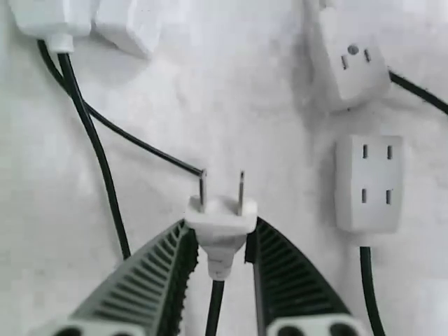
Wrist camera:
To get the white two-prong plug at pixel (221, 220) sliding toward the white rectangular socket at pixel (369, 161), which side of it do I hit, right or left, camera view? -> Left.
If the white rectangular socket is going to bump into the white two-prong plug by moving sideways, it has to move which way in the picture, right or left? -> Left.
If this photo were turned upside down, which would then appear lower in it: the white two-prong plug or the white rectangular socket? -> The white rectangular socket.
